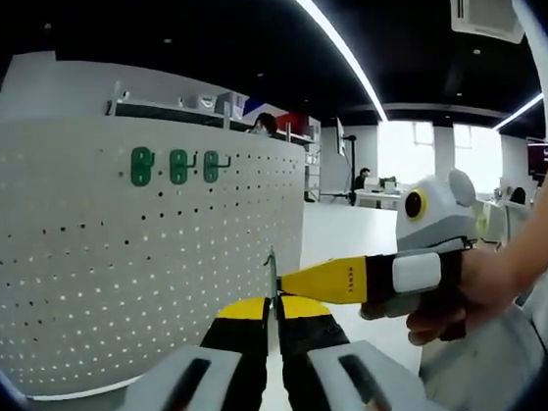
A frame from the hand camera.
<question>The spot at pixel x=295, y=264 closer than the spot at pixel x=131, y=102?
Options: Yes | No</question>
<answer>Yes</answer>
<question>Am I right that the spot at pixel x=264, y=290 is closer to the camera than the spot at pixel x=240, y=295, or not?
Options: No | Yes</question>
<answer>No</answer>
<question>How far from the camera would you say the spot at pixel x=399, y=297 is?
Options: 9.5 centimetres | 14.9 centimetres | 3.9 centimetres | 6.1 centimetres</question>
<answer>9.5 centimetres</answer>
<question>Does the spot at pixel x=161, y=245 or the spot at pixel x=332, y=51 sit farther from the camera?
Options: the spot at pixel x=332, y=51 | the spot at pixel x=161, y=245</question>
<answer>the spot at pixel x=332, y=51</answer>
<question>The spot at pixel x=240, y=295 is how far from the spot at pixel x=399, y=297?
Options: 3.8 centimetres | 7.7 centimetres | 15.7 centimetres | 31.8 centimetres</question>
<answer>31.8 centimetres</answer>
